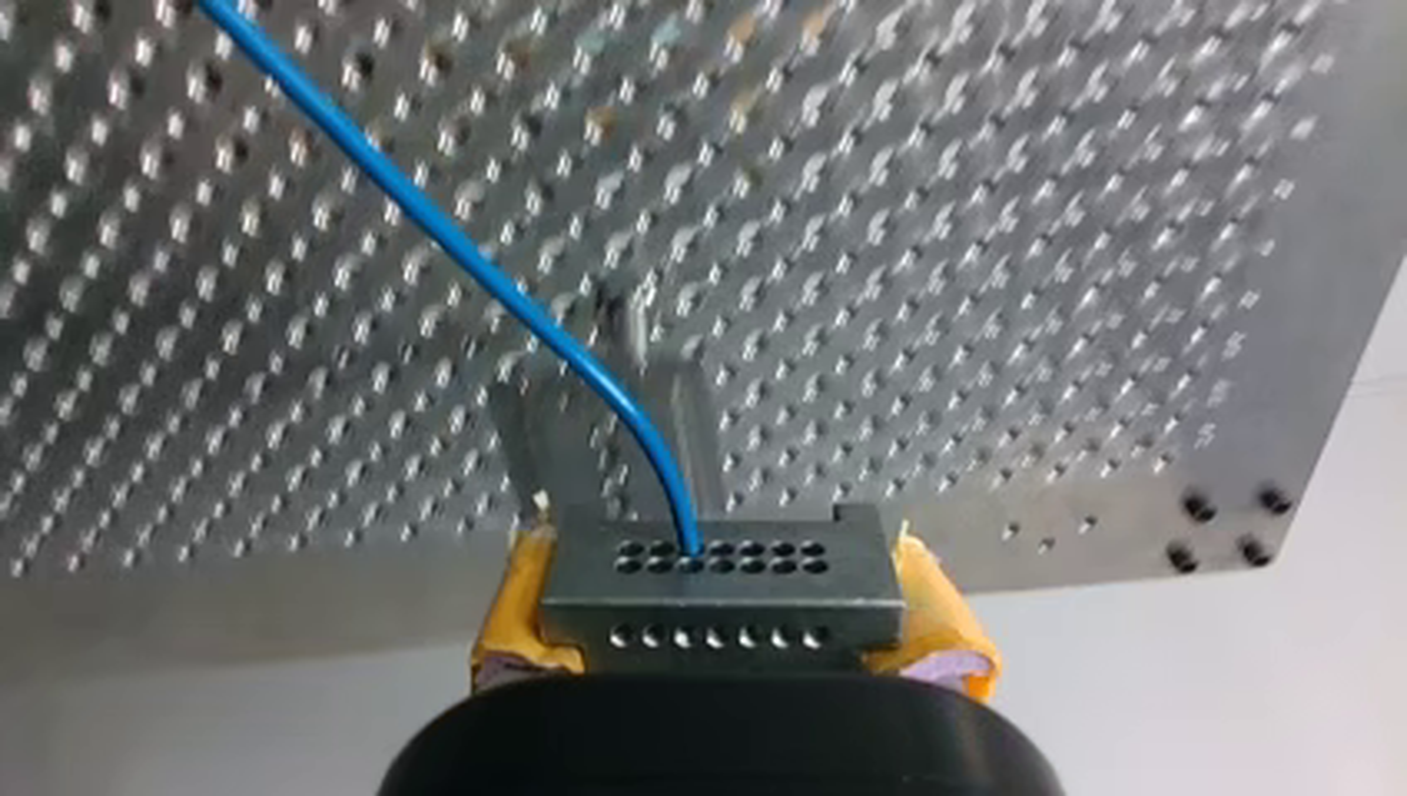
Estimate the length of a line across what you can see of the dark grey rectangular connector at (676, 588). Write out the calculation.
Physical size: about 4.0 cm
Opposite edges: (545, 588), (897, 588)
Apparent size = 897 - 545 = 352 px
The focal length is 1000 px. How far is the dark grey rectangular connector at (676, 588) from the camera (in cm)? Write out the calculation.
Distance from the camera = focal length * physical size / apparent size = 1000 * 4.0 / 352 = 11.4 cm
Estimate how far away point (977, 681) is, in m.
0.115
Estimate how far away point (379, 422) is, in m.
0.336
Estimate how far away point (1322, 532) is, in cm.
42.2
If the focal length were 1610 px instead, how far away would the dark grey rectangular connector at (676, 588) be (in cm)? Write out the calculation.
Distance from the camera = focal length * physical size / apparent size = 1610 * 4.0 / 352 = 18.3 cm
